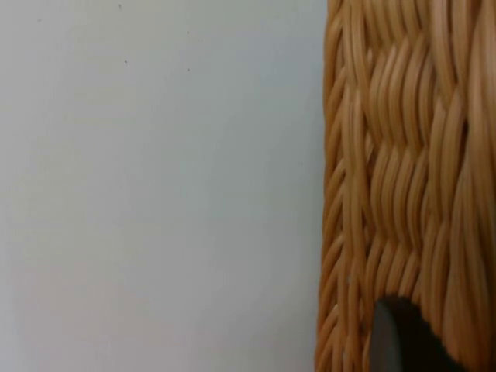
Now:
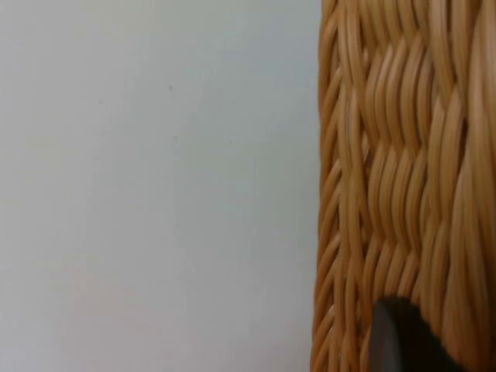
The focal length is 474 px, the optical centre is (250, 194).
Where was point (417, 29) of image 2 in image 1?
moved
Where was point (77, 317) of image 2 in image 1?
[19, 259]
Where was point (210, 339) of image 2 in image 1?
[166, 280]
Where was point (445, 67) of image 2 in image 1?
moved
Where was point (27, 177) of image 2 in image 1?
out of view
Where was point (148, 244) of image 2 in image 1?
[94, 182]
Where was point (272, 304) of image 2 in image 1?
[230, 244]
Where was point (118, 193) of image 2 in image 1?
[58, 126]
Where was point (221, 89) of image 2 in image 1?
[170, 12]
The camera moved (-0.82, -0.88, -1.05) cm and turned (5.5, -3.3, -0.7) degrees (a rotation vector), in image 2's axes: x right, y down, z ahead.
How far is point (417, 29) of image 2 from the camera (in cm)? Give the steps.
In image 1: it moved, so can't triangulate
Depth: about 10.7 cm
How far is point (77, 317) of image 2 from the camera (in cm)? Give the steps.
In image 1: (19, 259)
Lens distortion: small
Corrected for the turn = (19, 259) rotated by (-5.5, 3.3, 0.7) degrees = (47, 301)
Parallax in x = 47 - 77 = -30 px
Pixels from centre = 47 - 250 = -203 px
Depth = (focal length * move right - pixels from centre * move ahead) / parallax = (474 * (-0.82) - (-203) * (-1.05)) / (-30) = (-388.68 - 213.15) / (-30) = -601.83 / (-30) = 20.1 cm
